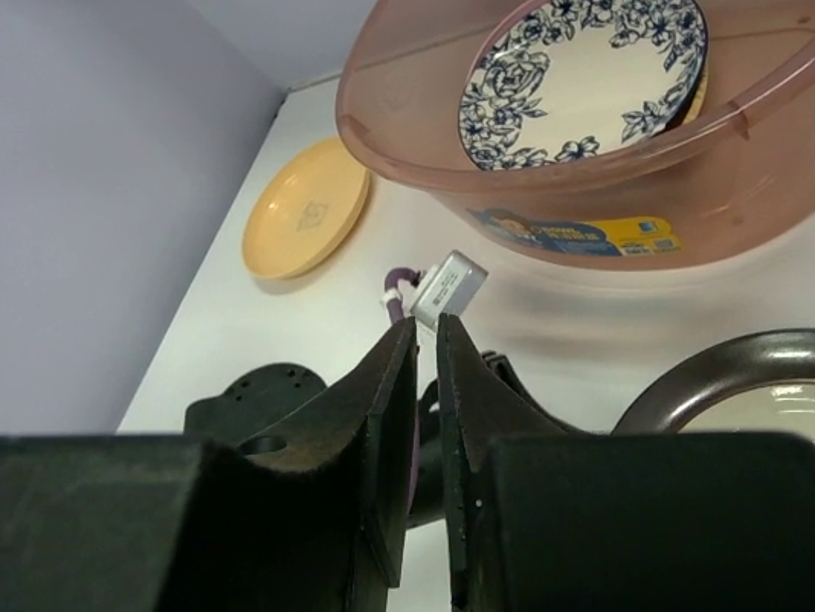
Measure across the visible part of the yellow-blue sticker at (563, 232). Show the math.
True span ~ 13.1 cm
Opposite edges: (489, 229), (678, 239)
Span in pixels = sqrt((678 - 489)**2 + (239 - 229)**2) = 189 px
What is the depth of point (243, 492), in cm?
3.3
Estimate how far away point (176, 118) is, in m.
0.871
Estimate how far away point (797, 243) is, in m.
0.373
